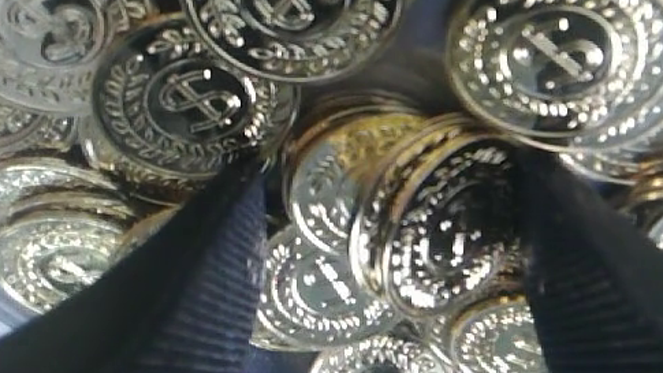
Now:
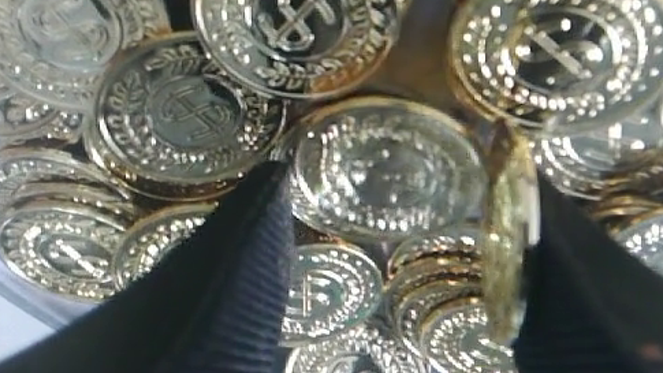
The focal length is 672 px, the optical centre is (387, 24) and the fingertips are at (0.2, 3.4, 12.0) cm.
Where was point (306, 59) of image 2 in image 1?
[306, 39]
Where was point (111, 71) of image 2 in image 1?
[101, 64]
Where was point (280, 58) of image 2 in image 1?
[277, 38]
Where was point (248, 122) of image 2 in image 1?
[256, 112]
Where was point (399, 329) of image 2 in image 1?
[427, 336]
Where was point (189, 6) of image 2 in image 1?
out of view
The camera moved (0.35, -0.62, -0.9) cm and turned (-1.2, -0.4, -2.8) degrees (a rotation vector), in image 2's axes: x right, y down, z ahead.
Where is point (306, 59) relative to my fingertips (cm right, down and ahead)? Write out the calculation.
Match in image 1: (306, 39)
Lens distortion: small
Corrected for the turn = (306, 39) rotated by (1.2, 0.4, 2.8) degrees = (310, 21)
Disparity in y = 21 - 59 = -38 px
Pixels from centre = 21 - 24 = -3 px
Depth = (focal length * move down - pixels from centre * move ahead) / disparity = (672 * (-0.62) - (-3) * (-0.9)) / (-38) = (-416.64 - 2.7) / (-38) = -419.34 / (-38) = 11.0 cm
Right of the camera = (x - centre x) * depth / focal length = (306 - 387) * 11.0 / 672 = -1.3 cm
Down from the camera = (y - centre y) * depth / focal length = (59 - 24) * 11.0 / 672 = 0.6 cm
From the fingertips = (right, down, depth) - fingertips = (-1.3, 0.6, 11.0) - (0.2, 3.4, 12.0) = (-1.5, -2.8, -1.0) cm
Would the fingertips close on that exact spot? no
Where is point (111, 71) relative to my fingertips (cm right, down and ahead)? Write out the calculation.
Match in image 1: (101, 64)
Lens distortion: small
Corrected for the turn = (101, 64) rotated by (1.2, 0.4, 2.8) degrees = (105, 36)
Disparity in y = 36 - 71 = -35 px
Pixels from centre = 36 - 24 = 12 px
Depth = (focal length * move down - pixels from centre * move ahead) / disparity = (672 * (-0.62) - 12 * (-0.9)) / (-35) = (-416.64 - (-10.8)) / (-35) = -405.84 / (-35) = 11.6 cm
Right of the camera = (x - centre x) * depth / focal length = (111 - 387) * 11.6 / 672 = -4.8 cm
Down from the camera = (y - centre y) * depth / focal length = (71 - 24) * 11.6 / 672 = 0.8 cm
From the fingertips = (right, down, depth) - fingertips = (-4.8, 0.8, 11.6) - (0.2, 3.4, 12.0) = (-5.0, -2.6, -0.4) cm
Would the fingertips close on that exact spot? no
